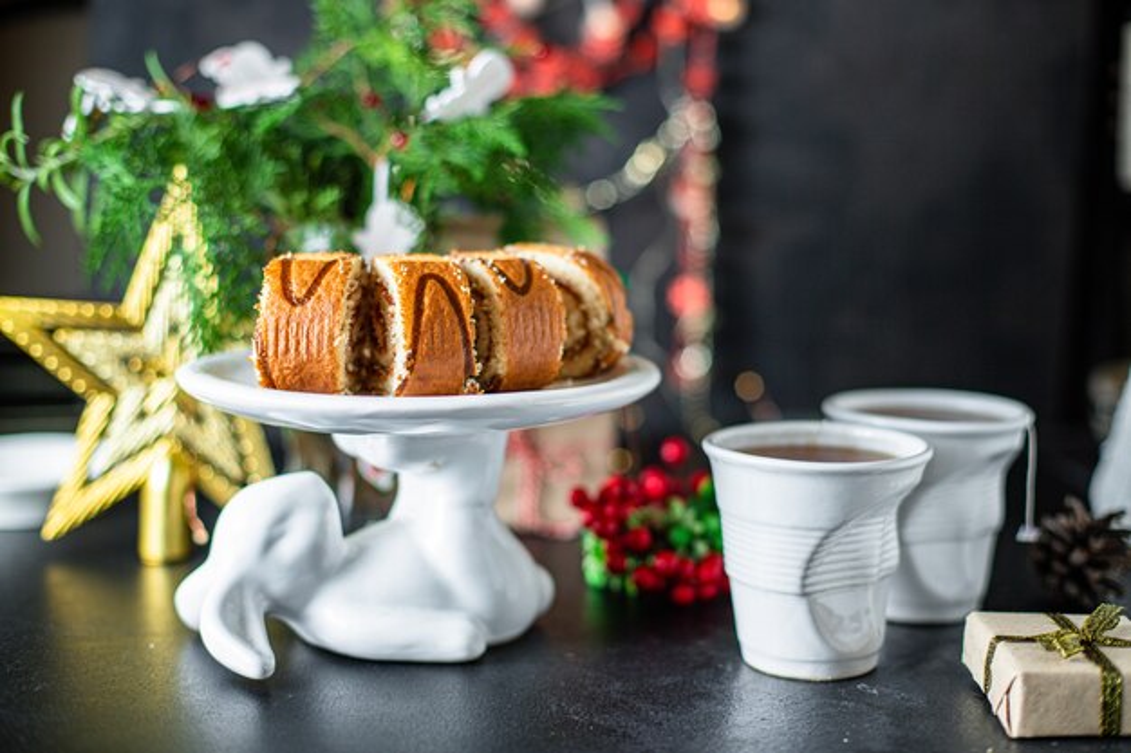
Operator: How long is the white ceramic cake stand from one end to the other (centimeters)?
Robot: 20.7
Operator: Report the point-to-point distance between the white cup at (812,542) and the white ceramic cake stand at (389,558). I need it in centimeters.
Robot: 17.0
Operator: I'm curious how wide the second white cup at (945,492) is. I need it in centimeters.
Robot: 8.0
Operator: For a two-finger grasp, how wide is the white cup at (812,542) (centimeters)?
Robot: 6.6
Operator: What distance is there between the cake slice at (514,320) and the second white cup at (945,492) (centimeters)?
Robot: 19.8
